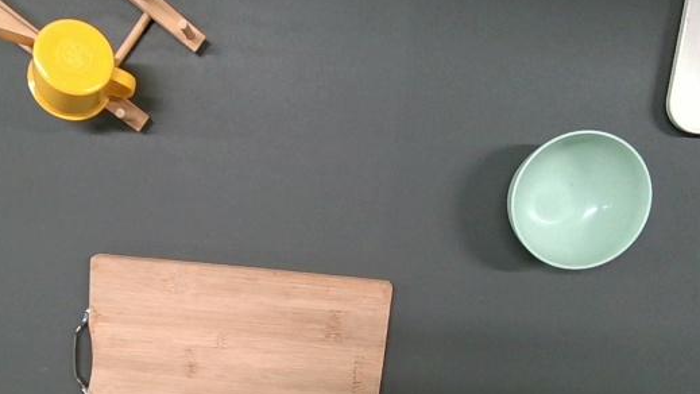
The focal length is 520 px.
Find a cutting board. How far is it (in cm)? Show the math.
Location: (239, 369)
Opposite edges: (94, 355), (380, 382)
Size in pixels = sqrt((380 - 94)^2 + (382 - 355)^2) = 287 px
Real size: about 32.3 cm
Depth = focal length * real size / size in pixels = 520 * 32.3 / 287 = 58.5 cm
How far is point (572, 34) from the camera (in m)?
0.531
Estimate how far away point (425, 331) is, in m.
0.584
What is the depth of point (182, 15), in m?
0.541
